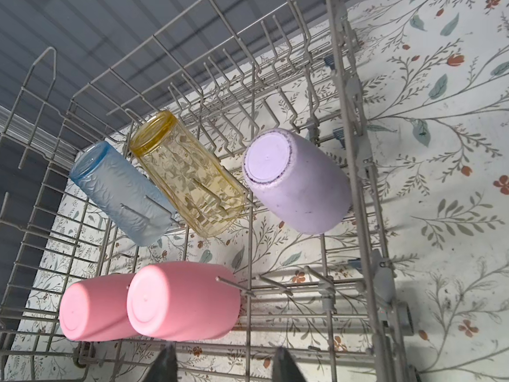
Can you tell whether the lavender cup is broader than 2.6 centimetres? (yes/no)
yes
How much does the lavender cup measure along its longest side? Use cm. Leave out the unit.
11.2
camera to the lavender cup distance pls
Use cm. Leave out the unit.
23.7
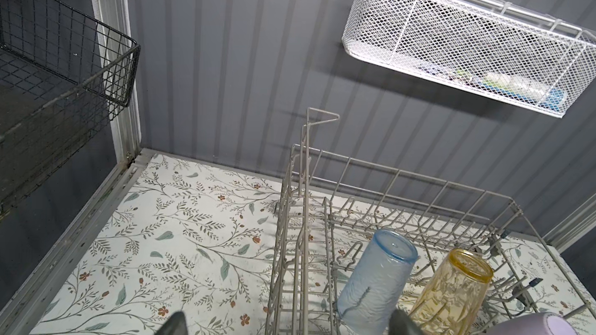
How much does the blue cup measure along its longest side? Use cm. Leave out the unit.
15.6
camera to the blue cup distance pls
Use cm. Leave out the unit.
41.1
